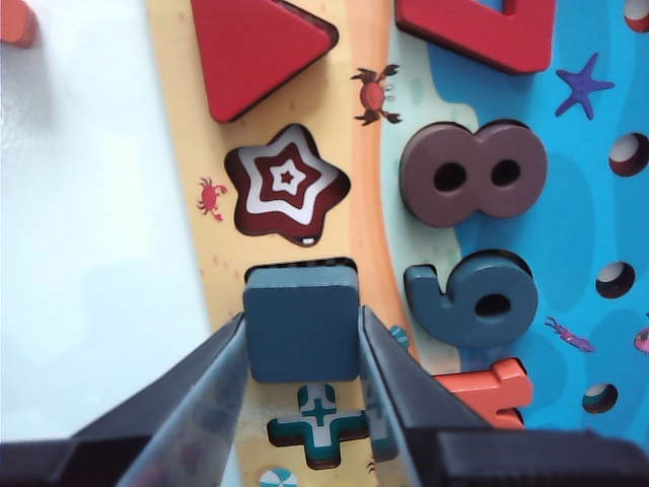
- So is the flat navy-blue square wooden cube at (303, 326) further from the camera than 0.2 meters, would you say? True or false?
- False
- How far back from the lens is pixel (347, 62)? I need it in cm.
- Close to 12.2 centimeters.
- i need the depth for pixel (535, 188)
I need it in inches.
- Depth: 5.0 inches.
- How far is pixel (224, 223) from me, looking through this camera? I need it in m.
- The depth is 0.134 meters.
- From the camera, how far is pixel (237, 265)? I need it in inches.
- It's roughly 5.4 inches from the lens.
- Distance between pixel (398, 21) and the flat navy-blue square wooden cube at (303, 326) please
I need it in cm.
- Best guess: 8.0 centimeters.
